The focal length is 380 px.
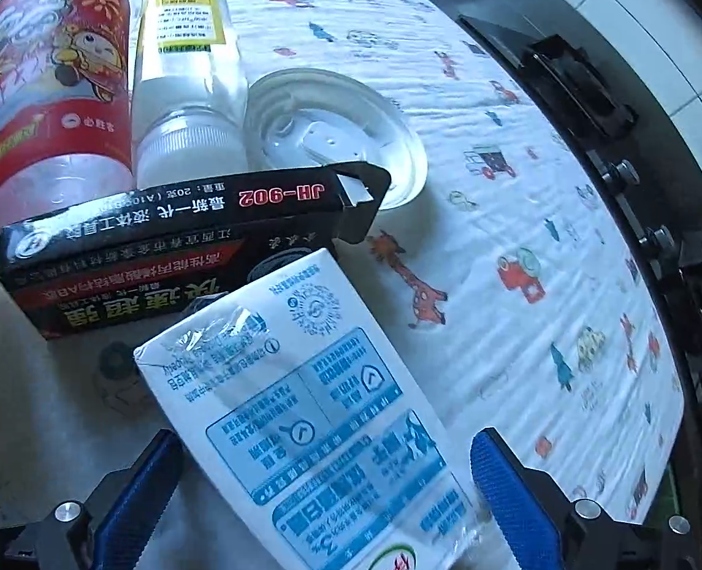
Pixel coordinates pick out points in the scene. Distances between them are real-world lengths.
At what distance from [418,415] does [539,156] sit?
0.286 meters

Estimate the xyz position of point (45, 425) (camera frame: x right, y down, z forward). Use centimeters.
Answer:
(-10.4, 4.5, 9.1)

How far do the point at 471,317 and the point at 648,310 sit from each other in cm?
27.7

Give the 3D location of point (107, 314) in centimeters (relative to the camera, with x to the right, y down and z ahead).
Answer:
(-8.0, 0.8, 10.5)

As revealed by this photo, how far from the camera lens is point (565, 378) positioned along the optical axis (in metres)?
0.200

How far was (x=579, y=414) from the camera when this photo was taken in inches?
7.68

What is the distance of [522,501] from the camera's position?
0.074 metres

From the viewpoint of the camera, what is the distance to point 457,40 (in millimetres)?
345

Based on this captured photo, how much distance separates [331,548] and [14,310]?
0.451 ft

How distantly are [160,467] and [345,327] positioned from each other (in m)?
0.066

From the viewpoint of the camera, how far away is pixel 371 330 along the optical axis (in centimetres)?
10.8

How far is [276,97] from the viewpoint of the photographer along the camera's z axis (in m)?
0.178

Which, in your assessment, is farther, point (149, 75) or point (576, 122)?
point (576, 122)

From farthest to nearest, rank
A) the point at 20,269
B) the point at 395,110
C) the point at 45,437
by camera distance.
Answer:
the point at 395,110
the point at 45,437
the point at 20,269

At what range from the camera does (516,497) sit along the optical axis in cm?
7.7

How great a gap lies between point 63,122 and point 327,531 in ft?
0.448

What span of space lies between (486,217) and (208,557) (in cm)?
22.4

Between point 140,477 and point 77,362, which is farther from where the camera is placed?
point 77,362

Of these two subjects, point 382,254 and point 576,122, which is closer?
point 382,254

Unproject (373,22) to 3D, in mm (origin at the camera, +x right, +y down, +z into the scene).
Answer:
(24, -240, 283)

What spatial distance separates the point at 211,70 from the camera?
11.5 cm

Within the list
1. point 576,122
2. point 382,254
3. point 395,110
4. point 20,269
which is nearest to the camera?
point 20,269

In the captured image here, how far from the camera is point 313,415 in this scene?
0.301 feet
